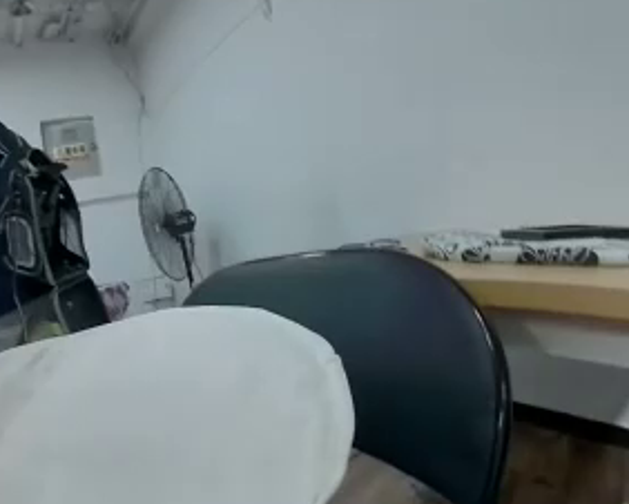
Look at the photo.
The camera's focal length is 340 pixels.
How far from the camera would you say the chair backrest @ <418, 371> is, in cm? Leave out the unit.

23.9

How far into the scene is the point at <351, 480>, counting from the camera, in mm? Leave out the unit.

926

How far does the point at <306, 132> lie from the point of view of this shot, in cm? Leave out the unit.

170.1

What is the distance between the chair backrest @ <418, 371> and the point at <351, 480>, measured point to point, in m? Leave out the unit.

0.946

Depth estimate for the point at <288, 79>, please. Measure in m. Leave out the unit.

1.723

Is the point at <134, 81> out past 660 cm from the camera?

nope

